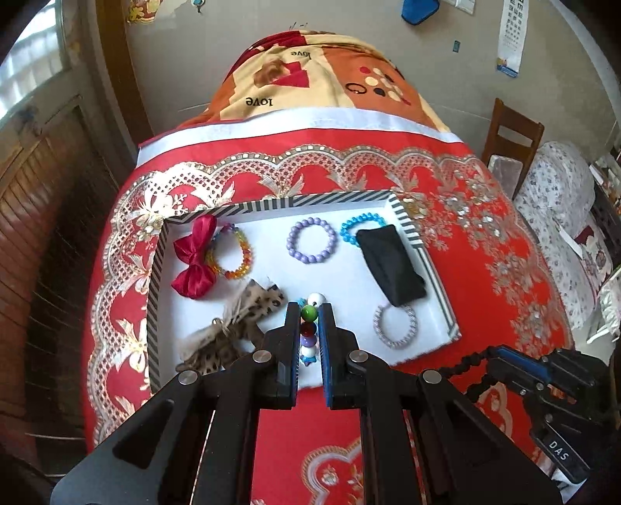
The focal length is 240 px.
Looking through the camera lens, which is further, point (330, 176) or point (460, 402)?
point (330, 176)

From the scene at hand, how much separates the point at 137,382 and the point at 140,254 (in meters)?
0.182

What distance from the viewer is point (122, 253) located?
0.953ft

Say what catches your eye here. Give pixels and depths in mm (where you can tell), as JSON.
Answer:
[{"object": "silver bracelet", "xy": [396, 325]}, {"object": "multicoloured bead bracelet", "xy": [309, 326]}, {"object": "blue bracelet", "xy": [359, 225]}, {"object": "black cloth", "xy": [390, 264], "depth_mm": 263}, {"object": "striped-rim white tray", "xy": [436, 281], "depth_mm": 254}, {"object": "orange bead bracelet", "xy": [231, 254]}]

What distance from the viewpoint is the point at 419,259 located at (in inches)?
11.14

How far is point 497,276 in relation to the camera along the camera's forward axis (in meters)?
0.299

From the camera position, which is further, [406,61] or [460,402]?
[406,61]

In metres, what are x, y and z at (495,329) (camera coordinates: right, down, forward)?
(0.268, 0.107, 0.251)

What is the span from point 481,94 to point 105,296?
1.277 metres

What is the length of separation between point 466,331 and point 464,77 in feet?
2.962

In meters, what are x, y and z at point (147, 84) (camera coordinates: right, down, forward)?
(-0.470, -0.502, 0.450)

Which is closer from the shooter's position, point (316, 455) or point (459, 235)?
point (316, 455)

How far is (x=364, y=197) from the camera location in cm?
33.1

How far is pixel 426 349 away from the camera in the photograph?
0.239 metres

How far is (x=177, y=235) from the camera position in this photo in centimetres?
29.8

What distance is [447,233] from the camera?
33.9cm

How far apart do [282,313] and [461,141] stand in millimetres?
557

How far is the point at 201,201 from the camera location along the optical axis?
33.8 cm
